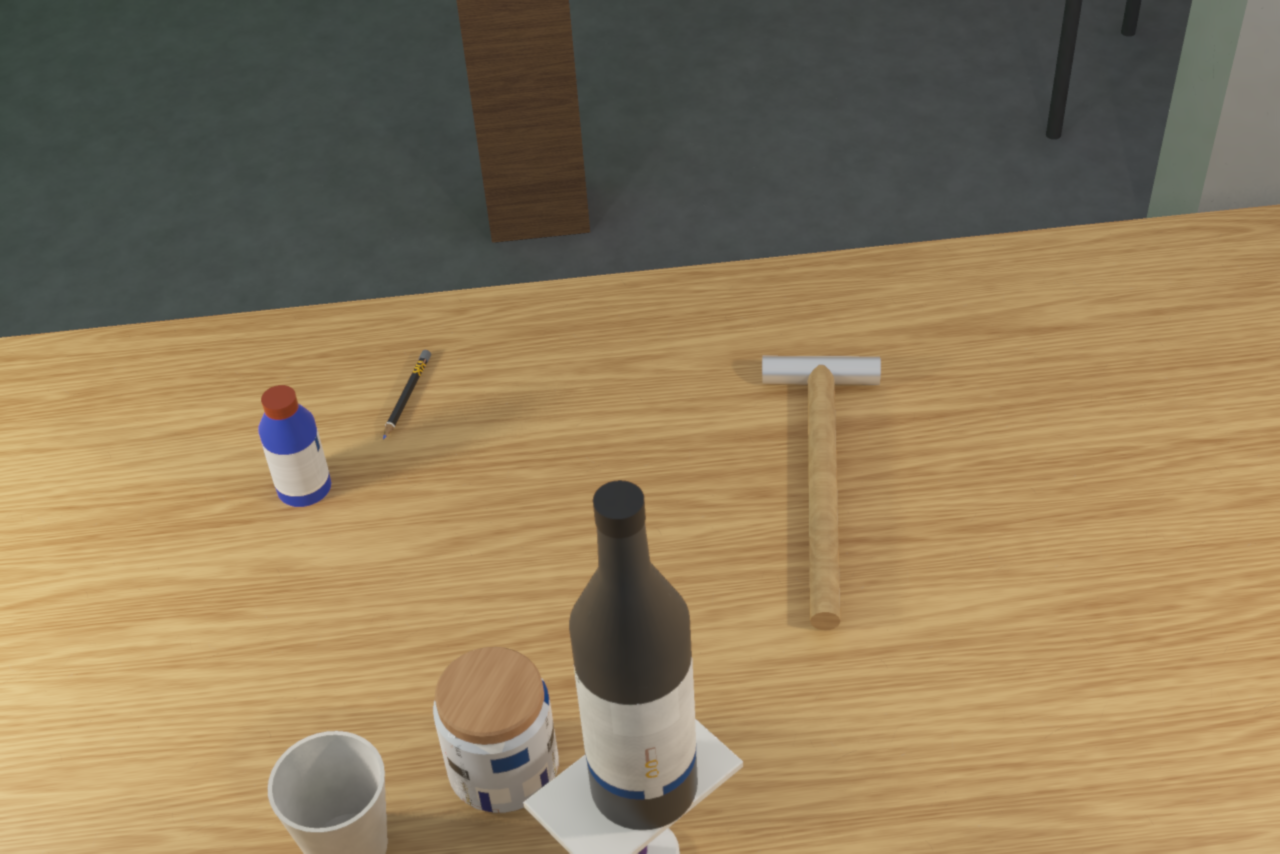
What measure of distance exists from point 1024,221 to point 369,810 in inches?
80.91

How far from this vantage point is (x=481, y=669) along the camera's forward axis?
1263 mm

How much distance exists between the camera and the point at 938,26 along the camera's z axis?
3.39 m

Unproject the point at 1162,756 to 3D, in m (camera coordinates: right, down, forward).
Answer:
(0.402, 0.254, 1.304)

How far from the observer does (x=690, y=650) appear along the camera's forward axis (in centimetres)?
106.9

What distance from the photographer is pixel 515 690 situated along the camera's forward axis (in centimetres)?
124.8

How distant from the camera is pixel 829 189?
3046 mm

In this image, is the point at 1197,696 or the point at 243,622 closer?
the point at 1197,696

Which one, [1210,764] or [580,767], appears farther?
[1210,764]

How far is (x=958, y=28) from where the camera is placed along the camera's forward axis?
338.0 cm

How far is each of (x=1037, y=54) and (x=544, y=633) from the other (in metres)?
2.26

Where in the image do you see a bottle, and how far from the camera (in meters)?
(293, 448), 1.475 meters

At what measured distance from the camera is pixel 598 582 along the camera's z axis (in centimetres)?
102.0

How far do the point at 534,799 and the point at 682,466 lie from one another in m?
0.43

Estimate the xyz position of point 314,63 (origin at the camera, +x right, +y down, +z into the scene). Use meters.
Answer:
(-0.655, -0.732, 3.409)

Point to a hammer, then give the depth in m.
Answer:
(822, 463), 1.499 m

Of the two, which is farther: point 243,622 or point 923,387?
point 923,387

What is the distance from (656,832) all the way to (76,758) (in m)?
0.50

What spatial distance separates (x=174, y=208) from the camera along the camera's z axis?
3104 millimetres
